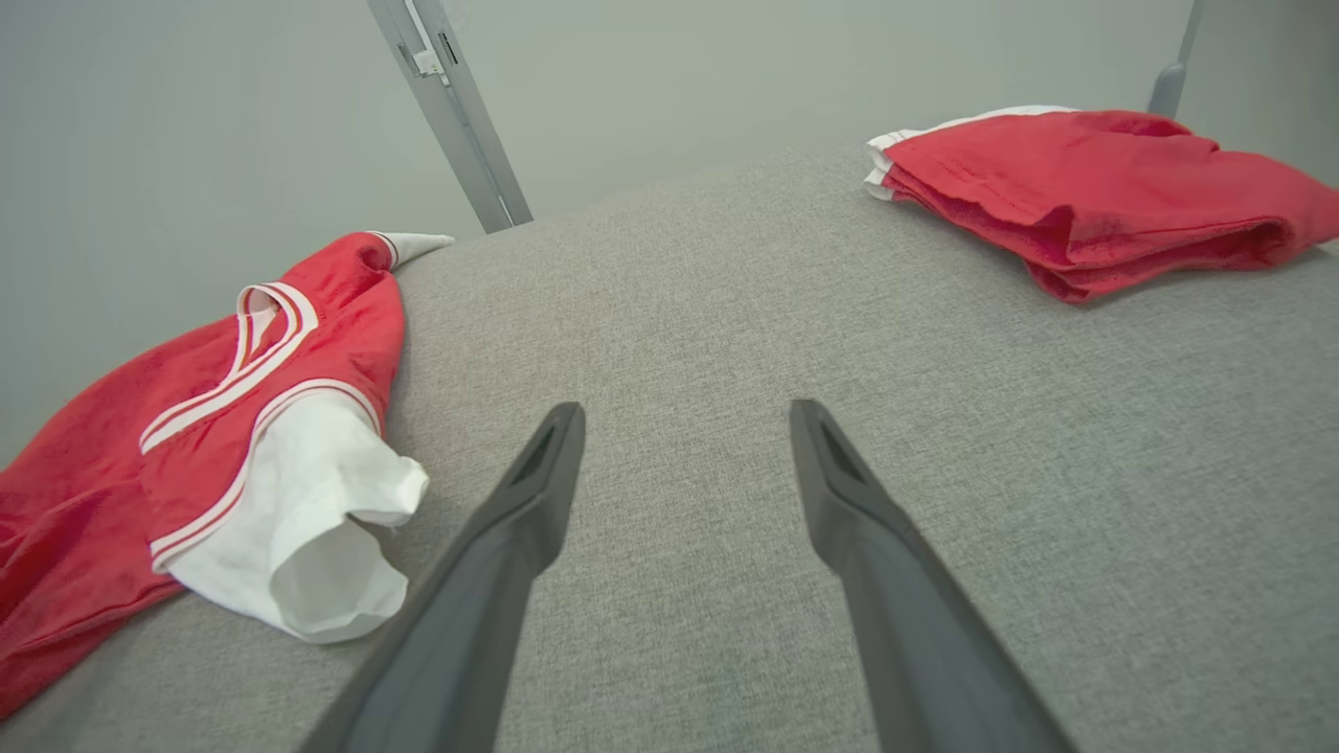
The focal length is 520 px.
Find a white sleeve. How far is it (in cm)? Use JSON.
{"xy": [290, 566], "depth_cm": 15.7}
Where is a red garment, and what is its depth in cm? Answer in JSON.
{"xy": [1113, 197], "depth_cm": 21.1}
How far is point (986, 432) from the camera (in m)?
0.18
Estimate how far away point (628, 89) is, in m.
0.67
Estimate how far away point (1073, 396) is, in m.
0.18
